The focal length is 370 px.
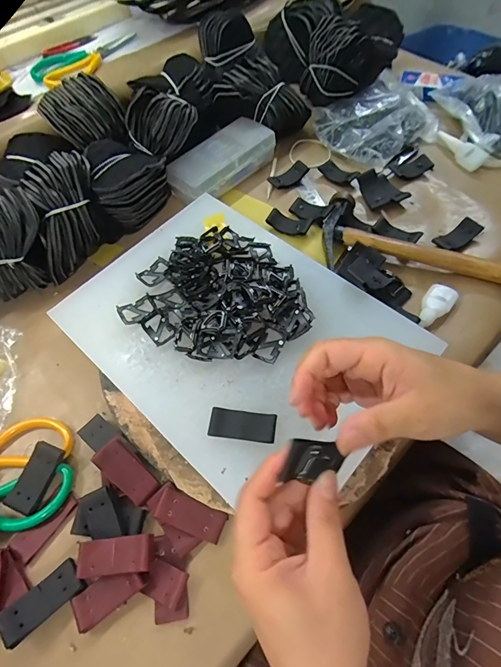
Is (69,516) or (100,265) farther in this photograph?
(100,265)

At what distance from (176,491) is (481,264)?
1.338ft

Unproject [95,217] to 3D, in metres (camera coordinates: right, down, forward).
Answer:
(-0.188, -0.141, 0.445)

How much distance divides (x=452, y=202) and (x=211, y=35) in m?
0.426

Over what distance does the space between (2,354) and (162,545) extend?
27.3cm

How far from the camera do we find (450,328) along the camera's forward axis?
412 mm

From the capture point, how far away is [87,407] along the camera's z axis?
1.291 feet

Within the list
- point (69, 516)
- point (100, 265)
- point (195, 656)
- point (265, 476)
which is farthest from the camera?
point (100, 265)

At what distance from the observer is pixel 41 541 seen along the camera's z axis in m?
0.332

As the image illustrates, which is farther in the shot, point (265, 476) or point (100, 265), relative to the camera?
point (100, 265)

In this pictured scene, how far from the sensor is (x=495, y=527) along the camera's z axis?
34.5 cm

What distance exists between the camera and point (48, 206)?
0.405m

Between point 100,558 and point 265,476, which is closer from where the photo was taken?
point 265,476

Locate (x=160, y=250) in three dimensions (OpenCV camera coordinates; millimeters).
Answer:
(-107, -98, 436)

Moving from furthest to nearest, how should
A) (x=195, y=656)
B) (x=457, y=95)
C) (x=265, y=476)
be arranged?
1. (x=457, y=95)
2. (x=195, y=656)
3. (x=265, y=476)

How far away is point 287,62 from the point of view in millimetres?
584

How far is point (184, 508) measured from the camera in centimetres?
33.2

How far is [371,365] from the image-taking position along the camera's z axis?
0.230 metres

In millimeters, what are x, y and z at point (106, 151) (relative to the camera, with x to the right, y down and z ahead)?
(-180, -228, 459)

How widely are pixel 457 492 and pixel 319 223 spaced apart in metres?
0.357

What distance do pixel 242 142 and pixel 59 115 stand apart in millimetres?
234

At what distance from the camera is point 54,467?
0.351 metres

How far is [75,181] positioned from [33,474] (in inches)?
12.38
